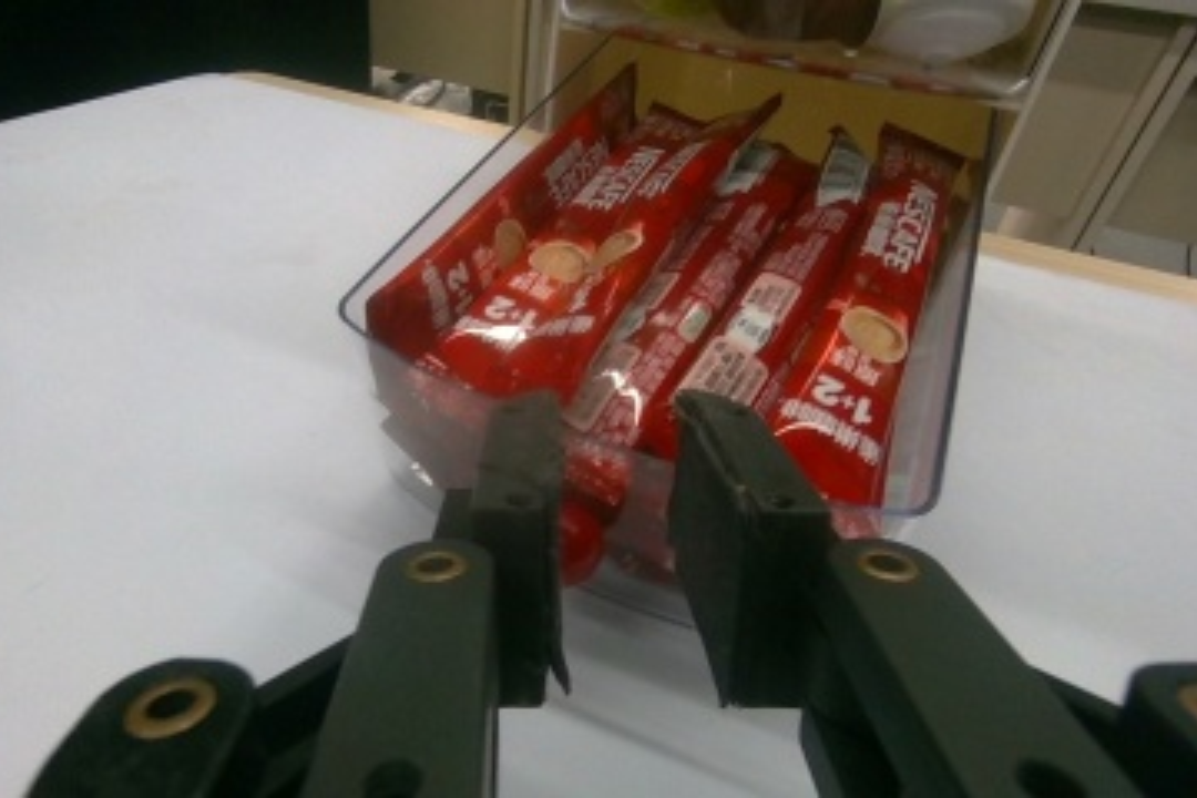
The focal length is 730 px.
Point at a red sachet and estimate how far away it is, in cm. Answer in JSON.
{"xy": [417, 307], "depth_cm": 16.3}
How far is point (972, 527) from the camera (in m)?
0.20
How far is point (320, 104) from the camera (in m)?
0.45
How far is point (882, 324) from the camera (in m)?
0.16
